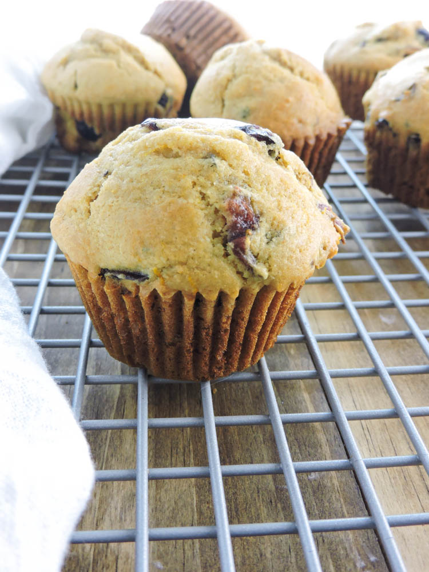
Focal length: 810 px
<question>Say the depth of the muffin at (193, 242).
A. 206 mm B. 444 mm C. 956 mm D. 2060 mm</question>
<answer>A</answer>
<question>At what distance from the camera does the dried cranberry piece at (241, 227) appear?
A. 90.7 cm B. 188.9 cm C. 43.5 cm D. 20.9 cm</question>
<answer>D</answer>
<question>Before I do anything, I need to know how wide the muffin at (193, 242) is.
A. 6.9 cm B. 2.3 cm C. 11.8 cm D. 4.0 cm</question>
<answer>A</answer>
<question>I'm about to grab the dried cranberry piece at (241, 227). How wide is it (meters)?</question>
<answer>0.008 m</answer>
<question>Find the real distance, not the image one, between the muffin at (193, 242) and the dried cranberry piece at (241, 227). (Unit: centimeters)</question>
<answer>1.3 cm</answer>
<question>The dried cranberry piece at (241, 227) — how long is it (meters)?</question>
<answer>0.019 m</answer>
